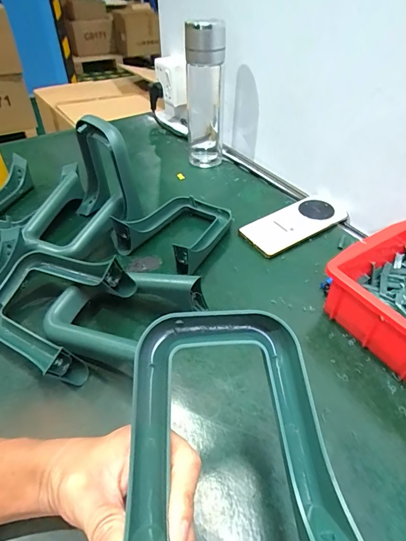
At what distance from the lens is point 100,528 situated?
0.631 feet

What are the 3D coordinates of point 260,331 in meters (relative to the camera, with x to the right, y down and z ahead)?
(0.043, 0.045, 0.256)

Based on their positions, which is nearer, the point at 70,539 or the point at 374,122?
the point at 70,539

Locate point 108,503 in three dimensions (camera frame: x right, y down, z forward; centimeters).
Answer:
(-5.6, 13.7, 20.3)

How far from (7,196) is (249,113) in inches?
18.38

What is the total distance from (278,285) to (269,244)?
0.256 feet

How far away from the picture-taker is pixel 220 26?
1.818ft

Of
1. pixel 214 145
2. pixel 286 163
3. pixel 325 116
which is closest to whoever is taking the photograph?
pixel 325 116

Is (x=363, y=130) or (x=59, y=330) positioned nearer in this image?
(x=59, y=330)

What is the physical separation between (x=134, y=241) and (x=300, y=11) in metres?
0.44

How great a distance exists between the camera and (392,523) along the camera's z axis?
0.27 metres

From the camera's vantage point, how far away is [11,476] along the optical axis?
24.5 centimetres

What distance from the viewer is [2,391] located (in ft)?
1.17

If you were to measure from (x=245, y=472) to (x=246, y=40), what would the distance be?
659 millimetres

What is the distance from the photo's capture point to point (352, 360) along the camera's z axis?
14.77 inches

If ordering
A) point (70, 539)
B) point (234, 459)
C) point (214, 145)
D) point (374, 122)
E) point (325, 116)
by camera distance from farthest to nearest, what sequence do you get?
point (214, 145)
point (325, 116)
point (374, 122)
point (234, 459)
point (70, 539)

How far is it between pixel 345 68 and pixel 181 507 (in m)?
0.59

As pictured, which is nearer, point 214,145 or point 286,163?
point 286,163

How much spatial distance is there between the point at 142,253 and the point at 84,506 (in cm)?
35.2

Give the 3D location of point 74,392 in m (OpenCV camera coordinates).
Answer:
(-0.131, 0.124, 0.353)

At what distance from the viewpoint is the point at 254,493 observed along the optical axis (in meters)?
0.29

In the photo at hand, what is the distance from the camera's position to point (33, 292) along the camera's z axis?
0.45 meters

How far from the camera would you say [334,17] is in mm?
526
